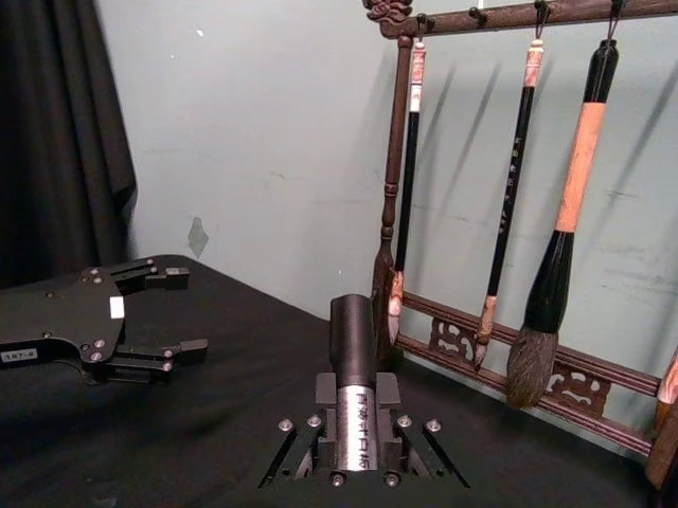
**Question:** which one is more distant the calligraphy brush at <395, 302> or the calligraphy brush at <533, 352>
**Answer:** the calligraphy brush at <395, 302>

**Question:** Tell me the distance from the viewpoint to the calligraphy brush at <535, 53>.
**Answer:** 26.5 cm

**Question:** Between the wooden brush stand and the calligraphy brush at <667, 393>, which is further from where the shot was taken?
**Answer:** the wooden brush stand

